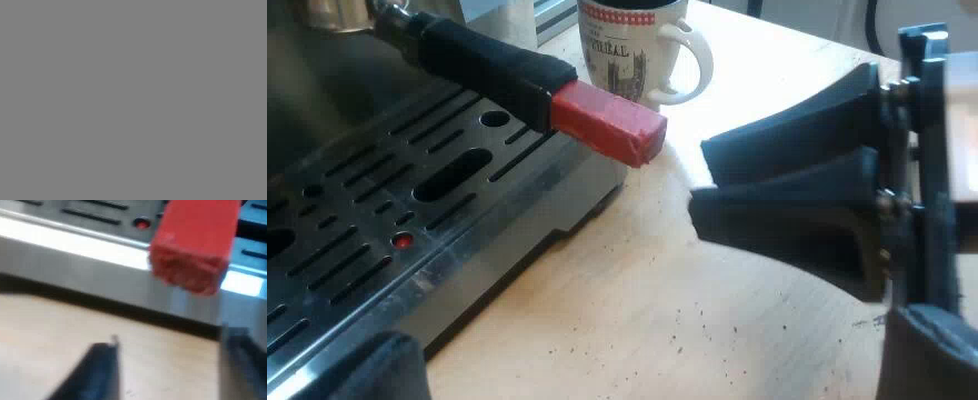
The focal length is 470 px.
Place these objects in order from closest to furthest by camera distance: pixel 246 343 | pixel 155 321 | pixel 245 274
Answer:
pixel 246 343 → pixel 245 274 → pixel 155 321

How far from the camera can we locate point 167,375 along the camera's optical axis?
0.282 meters

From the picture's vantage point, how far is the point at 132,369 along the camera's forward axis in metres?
0.283

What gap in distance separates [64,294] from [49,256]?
1.88 inches

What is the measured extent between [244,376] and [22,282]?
24.4 cm

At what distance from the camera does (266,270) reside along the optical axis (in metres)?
0.263

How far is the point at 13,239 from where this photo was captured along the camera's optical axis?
27.7 cm

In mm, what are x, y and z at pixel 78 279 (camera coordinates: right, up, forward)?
(-33, 12, 282)

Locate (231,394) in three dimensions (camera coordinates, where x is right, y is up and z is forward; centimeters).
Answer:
(2.5, -2.4, 12.0)

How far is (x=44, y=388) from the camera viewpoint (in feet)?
0.891

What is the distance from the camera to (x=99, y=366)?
112mm

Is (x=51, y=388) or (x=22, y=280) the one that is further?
(x=22, y=280)

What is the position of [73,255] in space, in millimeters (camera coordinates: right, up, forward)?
(-35, 26, 273)

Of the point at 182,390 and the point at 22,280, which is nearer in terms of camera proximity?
the point at 182,390

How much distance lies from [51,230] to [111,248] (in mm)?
38

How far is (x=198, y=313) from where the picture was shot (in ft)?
0.888

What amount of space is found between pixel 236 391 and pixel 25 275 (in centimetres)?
20.3

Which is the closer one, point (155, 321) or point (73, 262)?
point (73, 262)

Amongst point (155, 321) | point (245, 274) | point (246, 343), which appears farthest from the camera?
point (155, 321)

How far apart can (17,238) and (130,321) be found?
88 millimetres

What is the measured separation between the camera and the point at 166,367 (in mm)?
285

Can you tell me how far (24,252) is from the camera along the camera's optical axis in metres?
0.280

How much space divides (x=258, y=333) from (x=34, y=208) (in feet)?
0.499
